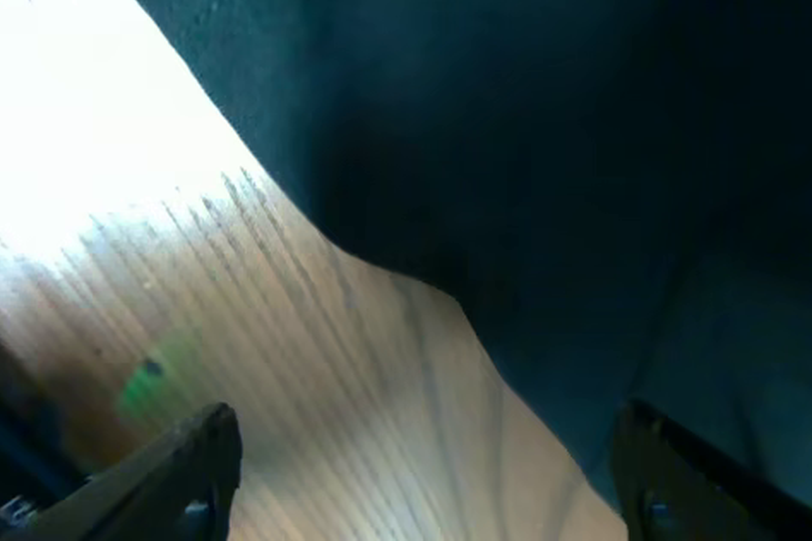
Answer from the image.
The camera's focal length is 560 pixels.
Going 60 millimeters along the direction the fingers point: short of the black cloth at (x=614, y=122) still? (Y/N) N
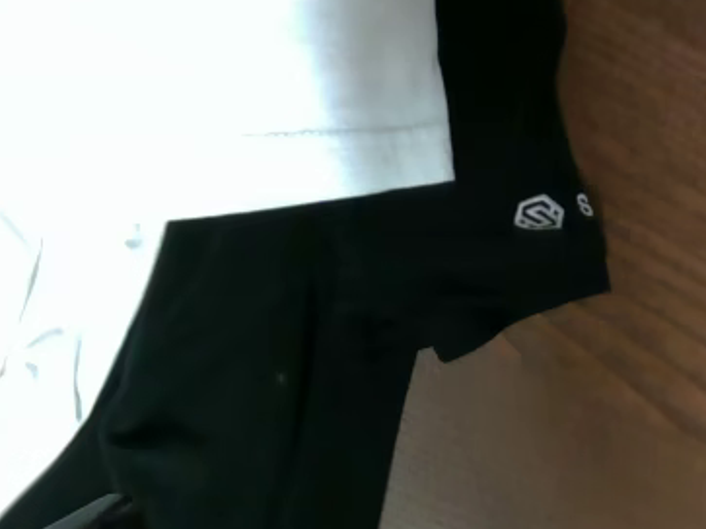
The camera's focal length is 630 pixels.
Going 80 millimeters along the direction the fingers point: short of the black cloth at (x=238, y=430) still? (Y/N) Y
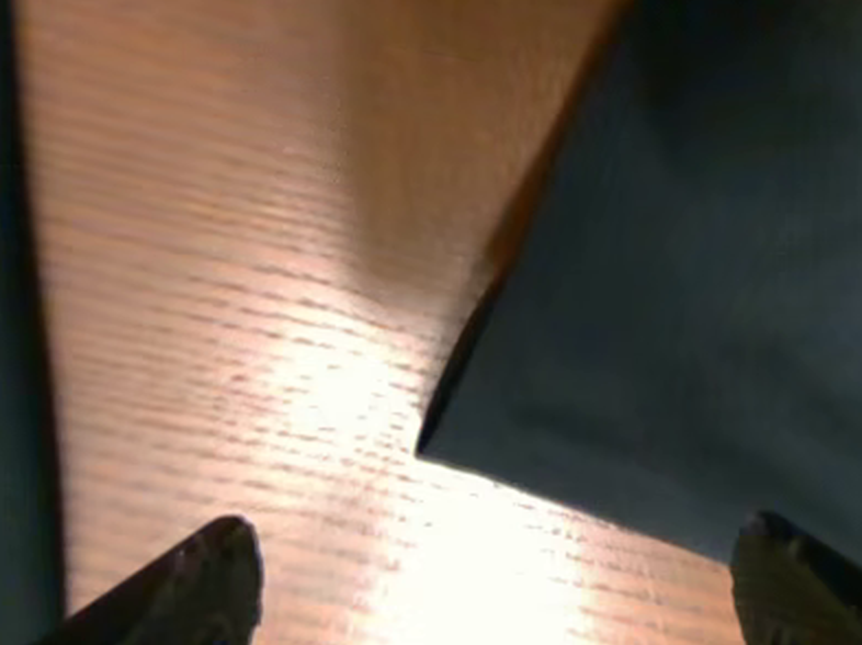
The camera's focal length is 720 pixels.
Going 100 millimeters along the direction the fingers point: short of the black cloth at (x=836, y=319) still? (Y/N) N
